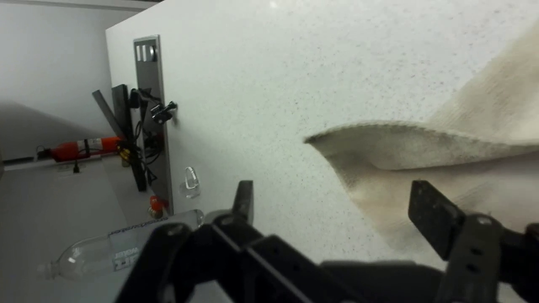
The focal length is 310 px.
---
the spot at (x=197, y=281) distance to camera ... 0.116 m.
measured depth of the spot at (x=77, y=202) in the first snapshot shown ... 1.132 m.
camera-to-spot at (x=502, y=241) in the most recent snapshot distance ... 0.111 m.
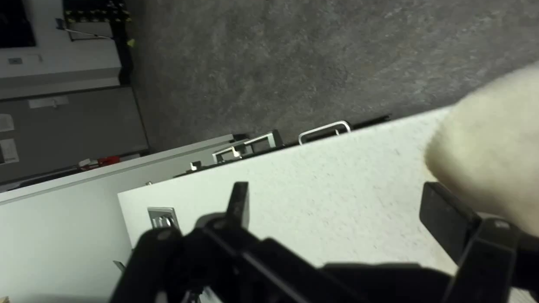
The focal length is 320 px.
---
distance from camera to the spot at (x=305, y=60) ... 1.634 m.
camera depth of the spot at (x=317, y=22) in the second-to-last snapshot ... 0.295 m.
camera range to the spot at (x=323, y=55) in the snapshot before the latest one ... 0.293 m.
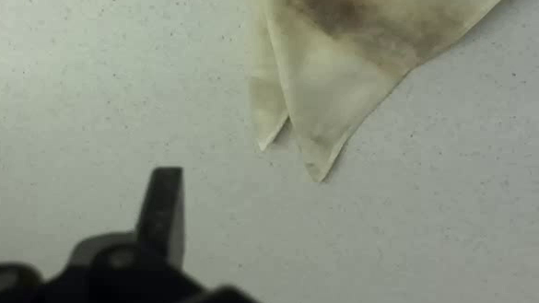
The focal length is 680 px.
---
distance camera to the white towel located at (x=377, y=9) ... 0.485 m.
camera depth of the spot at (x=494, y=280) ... 0.644 m.
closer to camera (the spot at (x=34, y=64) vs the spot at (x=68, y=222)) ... The spot at (x=34, y=64).
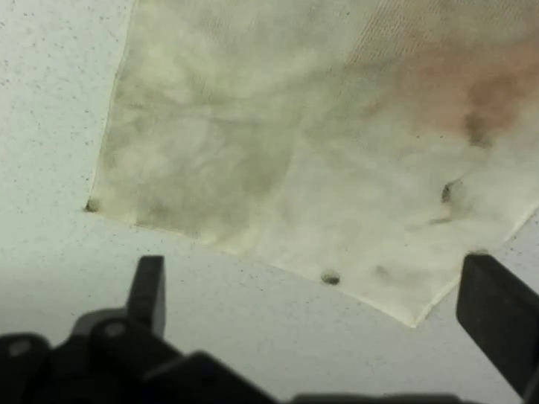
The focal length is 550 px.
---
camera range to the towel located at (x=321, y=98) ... 0.346 m.
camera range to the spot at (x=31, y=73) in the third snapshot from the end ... 3.918 m.
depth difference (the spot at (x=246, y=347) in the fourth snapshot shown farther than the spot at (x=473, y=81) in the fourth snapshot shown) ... 0.214 m.
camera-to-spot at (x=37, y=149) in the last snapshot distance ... 0.401 m.
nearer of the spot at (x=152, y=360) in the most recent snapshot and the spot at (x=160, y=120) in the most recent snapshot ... The spot at (x=152, y=360) in the most recent snapshot.
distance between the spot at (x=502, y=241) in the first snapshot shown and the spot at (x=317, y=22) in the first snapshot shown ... 0.244 m.
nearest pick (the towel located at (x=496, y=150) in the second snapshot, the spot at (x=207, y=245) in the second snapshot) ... The spot at (x=207, y=245) in the second snapshot.
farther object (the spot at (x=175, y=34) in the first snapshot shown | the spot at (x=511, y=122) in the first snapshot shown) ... The spot at (x=175, y=34) in the first snapshot shown.
